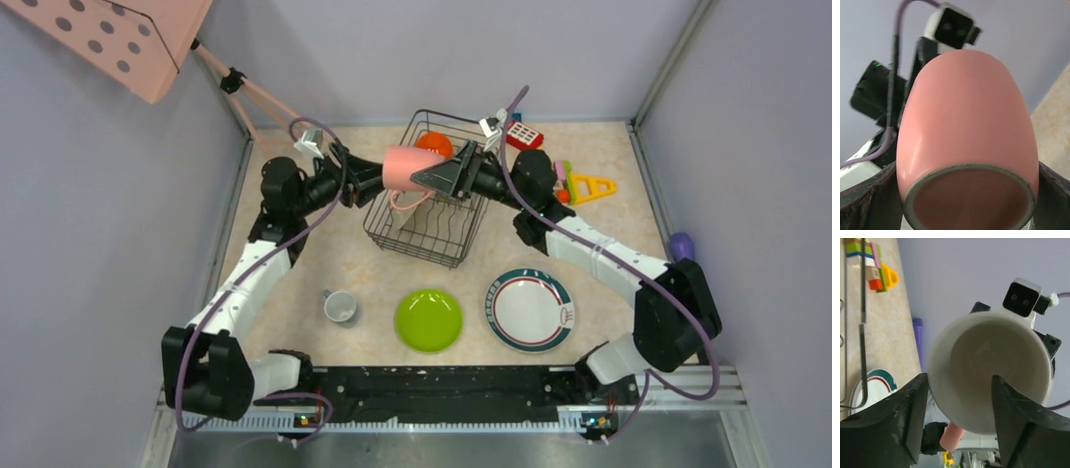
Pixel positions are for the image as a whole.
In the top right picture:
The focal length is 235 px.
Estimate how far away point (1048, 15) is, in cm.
64.2
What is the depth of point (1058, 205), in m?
0.09
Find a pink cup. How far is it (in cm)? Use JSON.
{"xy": [963, 124], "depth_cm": 9.7}
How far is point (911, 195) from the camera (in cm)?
9.5
